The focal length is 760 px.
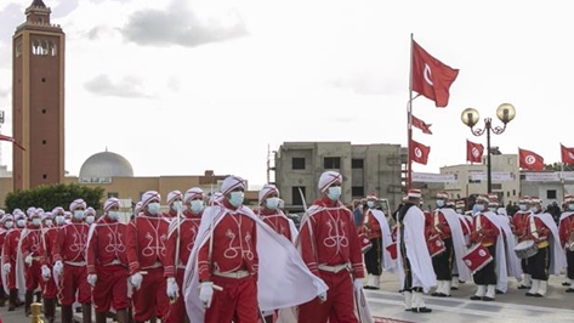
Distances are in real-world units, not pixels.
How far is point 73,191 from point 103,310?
67.0 m

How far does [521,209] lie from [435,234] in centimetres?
262

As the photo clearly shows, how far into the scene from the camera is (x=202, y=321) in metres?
8.76

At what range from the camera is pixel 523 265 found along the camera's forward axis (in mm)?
17221

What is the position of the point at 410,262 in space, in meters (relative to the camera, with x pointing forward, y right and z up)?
(13.63, 2.20, -1.81)

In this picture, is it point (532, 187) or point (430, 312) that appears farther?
point (532, 187)

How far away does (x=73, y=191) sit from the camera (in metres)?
75.3

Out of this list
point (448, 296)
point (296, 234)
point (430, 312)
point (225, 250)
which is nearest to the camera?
point (225, 250)

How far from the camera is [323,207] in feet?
29.4

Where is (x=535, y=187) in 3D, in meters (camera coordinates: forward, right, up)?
(69.71, 22.44, -2.38)

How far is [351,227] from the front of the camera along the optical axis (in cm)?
875

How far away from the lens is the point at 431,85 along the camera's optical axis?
20.5m

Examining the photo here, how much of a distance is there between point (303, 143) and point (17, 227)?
2101 inches

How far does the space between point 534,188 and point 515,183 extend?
6.59 m

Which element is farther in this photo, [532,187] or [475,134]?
[532,187]

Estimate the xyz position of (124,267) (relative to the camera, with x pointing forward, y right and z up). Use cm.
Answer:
(1092, -238, -155)

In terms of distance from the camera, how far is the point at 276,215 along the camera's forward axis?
9.24 metres

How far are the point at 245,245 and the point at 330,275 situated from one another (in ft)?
3.77

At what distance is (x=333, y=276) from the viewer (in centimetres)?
858

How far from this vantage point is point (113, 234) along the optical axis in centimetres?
1124

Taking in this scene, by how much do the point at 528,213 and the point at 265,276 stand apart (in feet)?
31.8

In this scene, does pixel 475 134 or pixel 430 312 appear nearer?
pixel 430 312

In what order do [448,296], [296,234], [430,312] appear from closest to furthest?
[296,234]
[430,312]
[448,296]
